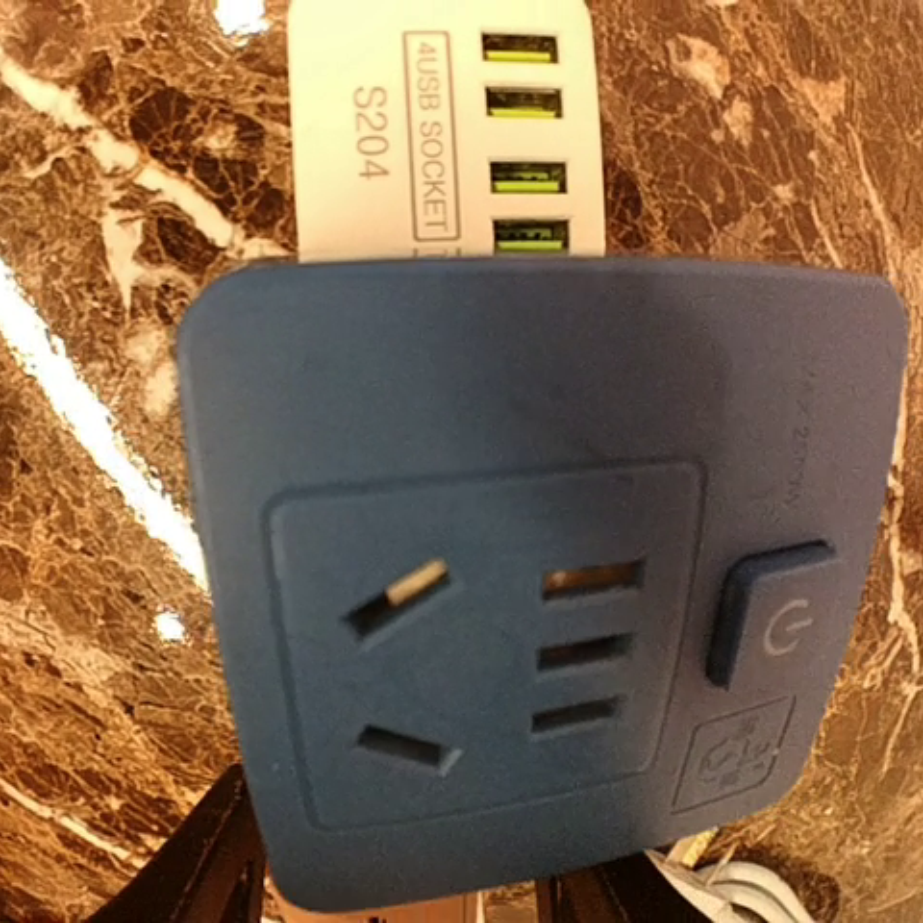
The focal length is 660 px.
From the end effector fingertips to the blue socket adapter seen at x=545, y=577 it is 6.6 cm.
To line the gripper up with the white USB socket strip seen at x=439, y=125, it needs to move 0.5 cm to the right.
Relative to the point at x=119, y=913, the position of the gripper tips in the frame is higher.
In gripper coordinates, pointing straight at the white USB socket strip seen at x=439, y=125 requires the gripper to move up.
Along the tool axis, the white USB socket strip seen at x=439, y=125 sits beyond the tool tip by 4.2 cm.
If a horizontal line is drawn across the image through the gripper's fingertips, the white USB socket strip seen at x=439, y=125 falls above it.
